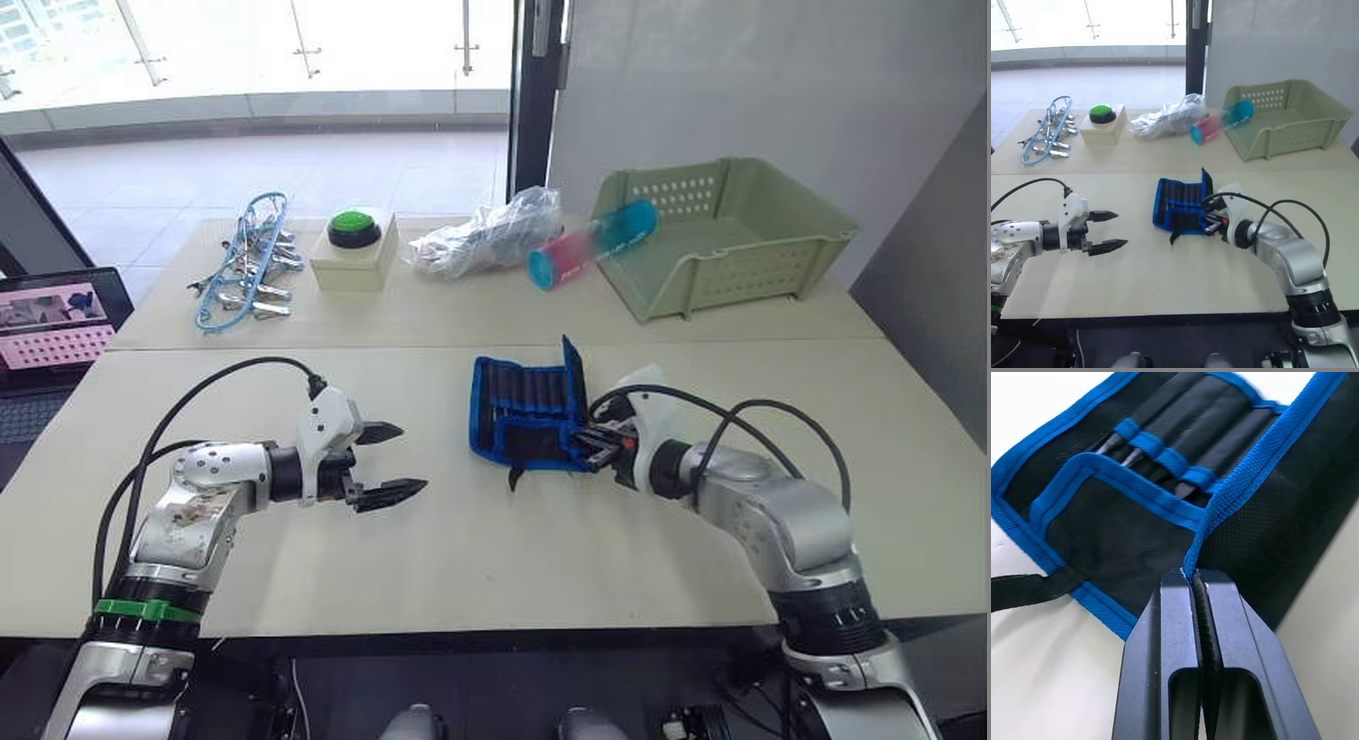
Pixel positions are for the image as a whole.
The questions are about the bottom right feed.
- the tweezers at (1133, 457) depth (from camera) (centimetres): 17
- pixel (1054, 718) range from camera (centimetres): 13
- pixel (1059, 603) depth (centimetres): 15
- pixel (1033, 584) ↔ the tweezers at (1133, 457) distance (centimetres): 8
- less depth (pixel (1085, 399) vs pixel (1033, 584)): pixel (1033, 584)
